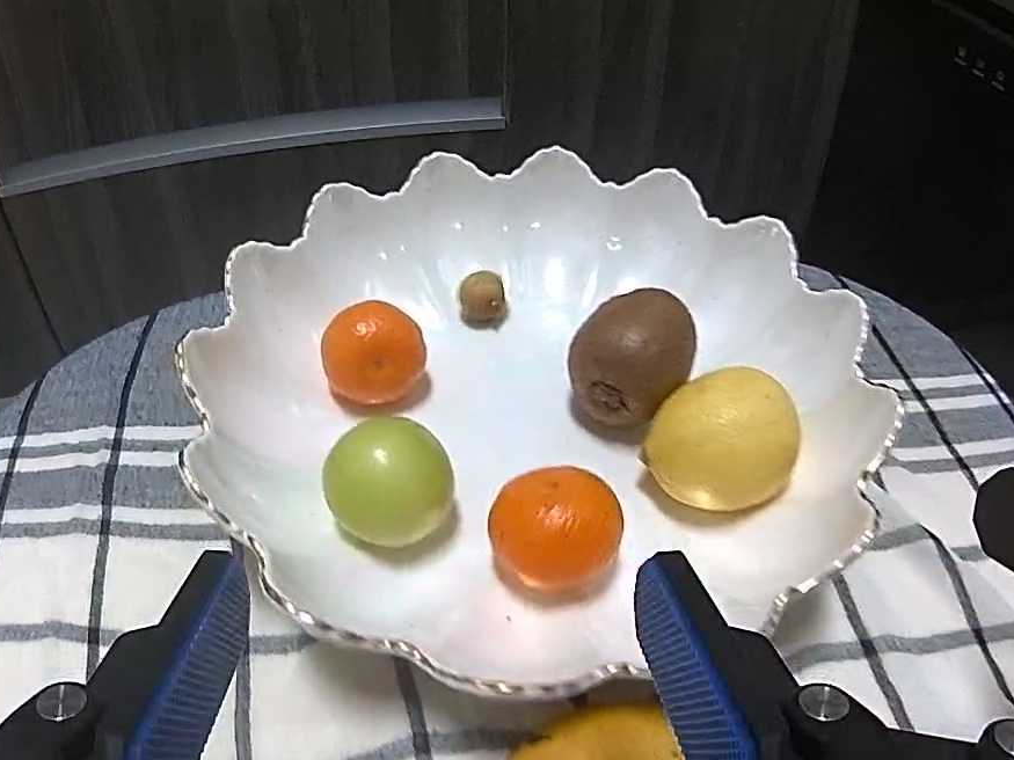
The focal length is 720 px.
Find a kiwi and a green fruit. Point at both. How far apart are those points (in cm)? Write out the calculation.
Kiwi: at (632, 356), depth ≈ 27.5 cm
Green fruit: at (386, 481), depth ≈ 24.5 cm
Gap across the image ≈ 10.4 cm
Depth gap = 27.5 − 24.5 = 3.0 cm
Total distance = √(gap across the image² + depth gap²) = √(10.4² + 3.0²) = 10.8 cm
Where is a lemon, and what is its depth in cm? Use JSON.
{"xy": [722, 437], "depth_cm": 24.6}
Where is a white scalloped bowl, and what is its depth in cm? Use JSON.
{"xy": [819, 334], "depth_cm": 28.5}
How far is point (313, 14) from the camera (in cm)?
62.5
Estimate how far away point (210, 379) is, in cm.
26.8
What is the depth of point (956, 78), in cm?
49.6
